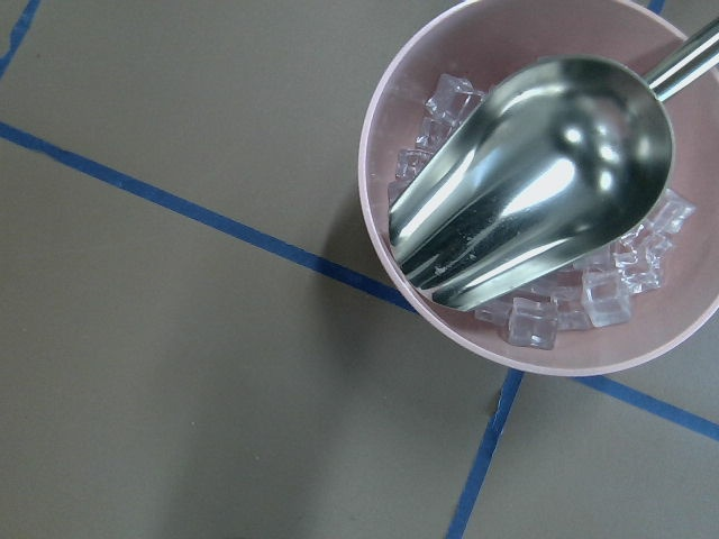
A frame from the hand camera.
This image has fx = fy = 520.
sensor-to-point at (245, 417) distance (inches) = 13.0
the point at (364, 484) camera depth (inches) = 12.9
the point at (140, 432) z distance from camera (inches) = 12.9
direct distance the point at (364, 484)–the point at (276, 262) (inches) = 6.0
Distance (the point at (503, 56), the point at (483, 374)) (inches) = 7.8
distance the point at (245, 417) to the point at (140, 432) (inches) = 2.6
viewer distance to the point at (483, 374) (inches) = 13.3
